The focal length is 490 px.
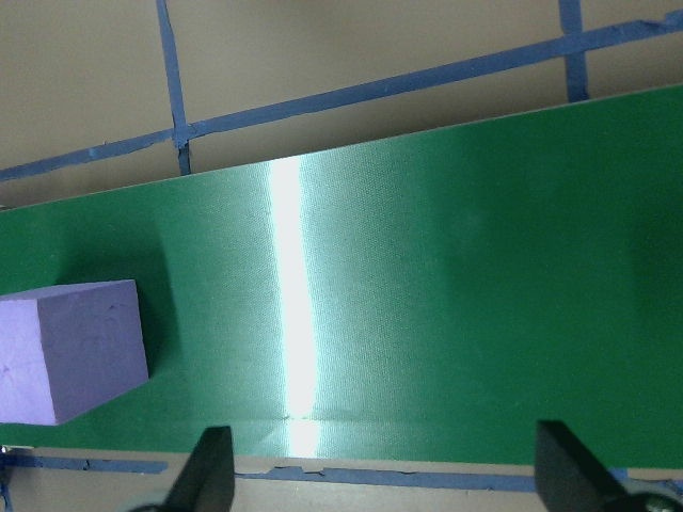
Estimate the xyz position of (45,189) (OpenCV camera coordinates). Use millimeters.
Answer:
(-229, -50, 375)

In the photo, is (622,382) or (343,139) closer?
(622,382)

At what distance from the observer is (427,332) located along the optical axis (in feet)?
0.726

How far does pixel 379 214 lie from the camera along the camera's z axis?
22.2 centimetres

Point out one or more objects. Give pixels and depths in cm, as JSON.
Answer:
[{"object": "green conveyor belt", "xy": [427, 268], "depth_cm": 21.8}, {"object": "purple block", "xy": [69, 353], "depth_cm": 23.6}]

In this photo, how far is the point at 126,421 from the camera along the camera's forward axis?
28.3 centimetres

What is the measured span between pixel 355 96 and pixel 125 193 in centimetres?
14.0

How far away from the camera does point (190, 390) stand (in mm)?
266

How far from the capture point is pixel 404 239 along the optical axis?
8.67 inches

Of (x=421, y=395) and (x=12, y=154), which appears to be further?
(x=12, y=154)

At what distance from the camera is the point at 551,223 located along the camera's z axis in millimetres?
200

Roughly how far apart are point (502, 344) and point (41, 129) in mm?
361

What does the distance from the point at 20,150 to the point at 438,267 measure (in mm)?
344

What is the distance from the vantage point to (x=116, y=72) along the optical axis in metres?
0.342

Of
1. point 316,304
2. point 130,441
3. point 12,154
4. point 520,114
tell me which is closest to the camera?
point 520,114

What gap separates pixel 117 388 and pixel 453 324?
17.5 centimetres

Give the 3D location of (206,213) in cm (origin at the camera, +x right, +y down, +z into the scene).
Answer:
(-7.1, -2.1, 25.1)

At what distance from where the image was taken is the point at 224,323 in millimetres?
255
